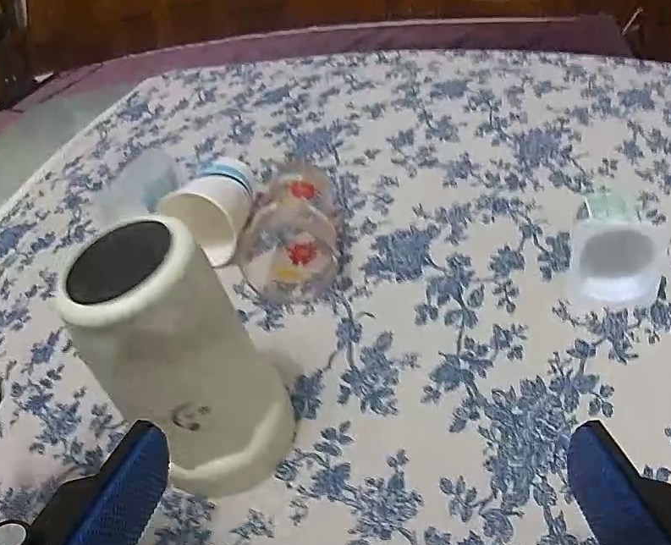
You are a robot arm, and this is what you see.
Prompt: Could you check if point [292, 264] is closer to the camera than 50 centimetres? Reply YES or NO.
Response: YES

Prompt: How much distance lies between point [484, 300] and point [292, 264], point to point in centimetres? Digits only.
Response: 14.3

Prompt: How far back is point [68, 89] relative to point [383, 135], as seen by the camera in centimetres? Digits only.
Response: 93.2

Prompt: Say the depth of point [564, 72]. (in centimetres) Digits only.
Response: 60.0

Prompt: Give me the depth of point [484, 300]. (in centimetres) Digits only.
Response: 33.5

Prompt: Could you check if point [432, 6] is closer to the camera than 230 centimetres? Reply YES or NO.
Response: YES

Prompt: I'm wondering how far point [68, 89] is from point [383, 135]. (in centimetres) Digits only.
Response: 138.9

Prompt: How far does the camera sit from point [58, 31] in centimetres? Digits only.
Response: 168.7

